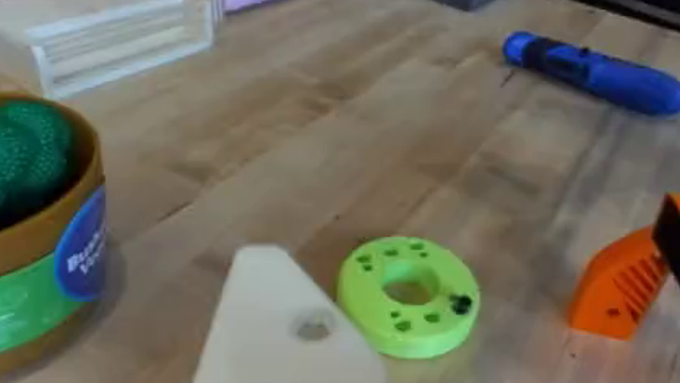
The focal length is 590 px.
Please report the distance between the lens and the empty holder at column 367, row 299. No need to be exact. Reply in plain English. From where the picture was taken, the empty holder at column 367, row 299 is about 36 cm away.
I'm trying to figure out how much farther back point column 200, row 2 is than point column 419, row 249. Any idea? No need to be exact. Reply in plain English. The distance from the camera to point column 200, row 2 minus the distance to point column 419, row 249 comes out to 24 cm.
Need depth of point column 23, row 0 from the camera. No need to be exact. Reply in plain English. In camera coordinates, point column 23, row 0 has a depth of 59 cm.
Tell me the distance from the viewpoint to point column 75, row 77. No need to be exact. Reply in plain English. Point column 75, row 77 appears at a camera distance of 57 cm.
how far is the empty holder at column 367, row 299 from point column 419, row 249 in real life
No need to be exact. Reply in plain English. The empty holder at column 367, row 299 lies at a distance from point column 419, row 249 of about 6 cm.
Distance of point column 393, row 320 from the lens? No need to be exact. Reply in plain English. From where the picture was taken, point column 393, row 320 is about 35 cm away.
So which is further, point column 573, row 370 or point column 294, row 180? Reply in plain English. Out of point column 573, row 370 and point column 294, row 180, the one further from the camera is point column 294, row 180.
